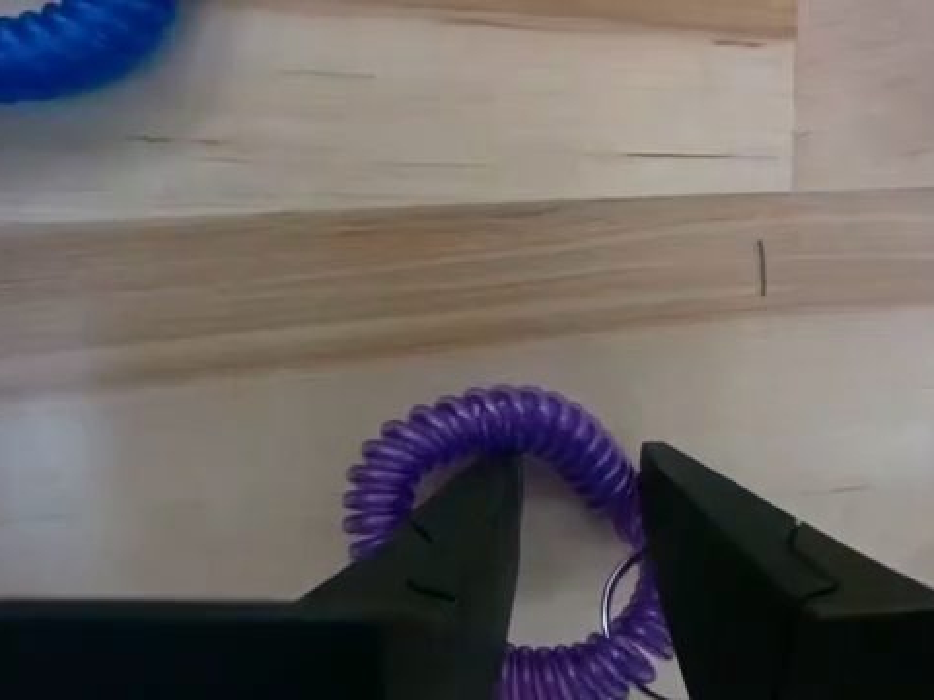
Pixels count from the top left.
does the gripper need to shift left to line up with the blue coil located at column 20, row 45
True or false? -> true
